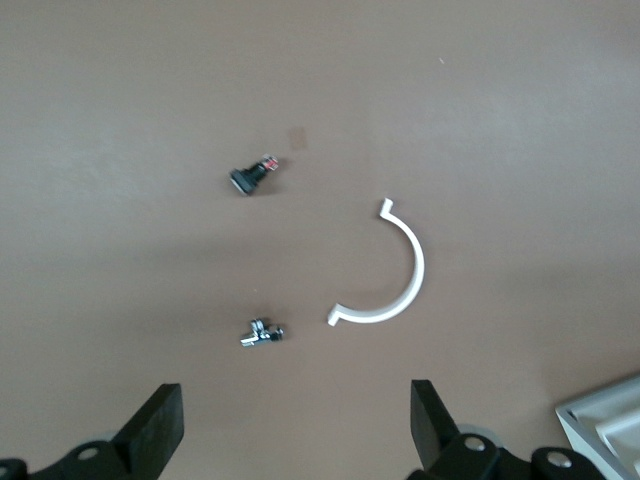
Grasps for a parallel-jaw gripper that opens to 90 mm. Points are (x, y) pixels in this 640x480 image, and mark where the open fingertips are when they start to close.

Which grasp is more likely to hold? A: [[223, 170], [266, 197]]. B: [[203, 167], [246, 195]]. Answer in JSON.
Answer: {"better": "A", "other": "finger_hits_object"}

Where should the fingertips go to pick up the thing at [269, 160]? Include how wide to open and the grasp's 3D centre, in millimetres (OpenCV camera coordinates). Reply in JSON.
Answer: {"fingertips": [[238, 153], [262, 205]], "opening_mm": 76, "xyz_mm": [-98, -88, 525]}

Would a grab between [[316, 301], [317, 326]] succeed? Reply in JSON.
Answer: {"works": false, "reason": "misses"}

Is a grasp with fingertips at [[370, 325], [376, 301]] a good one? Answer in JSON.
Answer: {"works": true}

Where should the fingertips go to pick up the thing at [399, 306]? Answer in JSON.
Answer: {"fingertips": [[401, 282], [422, 291]]}

